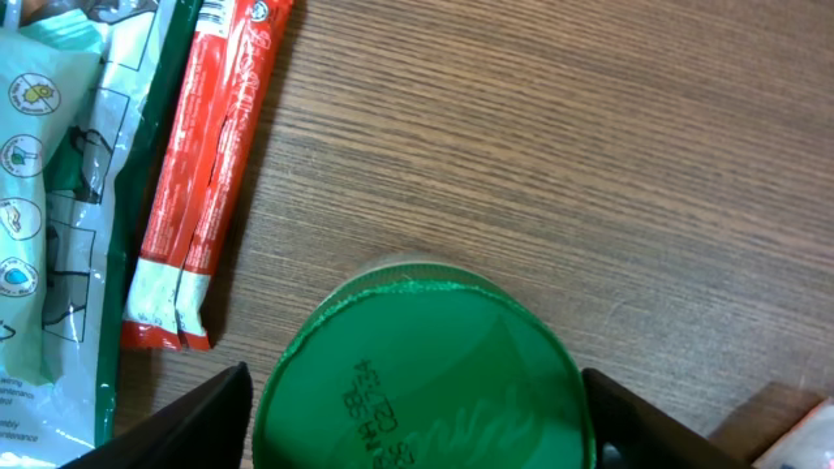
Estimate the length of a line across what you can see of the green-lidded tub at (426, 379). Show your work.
Actual size ≈ 5.5 cm
Opposite edges: (279, 362), (572, 362)
Apparent size = 572 - 279 = 293 px
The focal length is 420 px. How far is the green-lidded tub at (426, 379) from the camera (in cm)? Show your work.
Depth = focal length × actual size / apparent size = 420 × 5.5 / 293 = 7.9 cm
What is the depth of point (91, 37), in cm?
14.1
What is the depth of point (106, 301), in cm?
14.5
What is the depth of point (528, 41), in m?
0.164
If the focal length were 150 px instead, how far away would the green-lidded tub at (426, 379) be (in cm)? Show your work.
Depth = focal length × actual size / apparent size = 150 × 5.5 / 293 = 2.8 cm
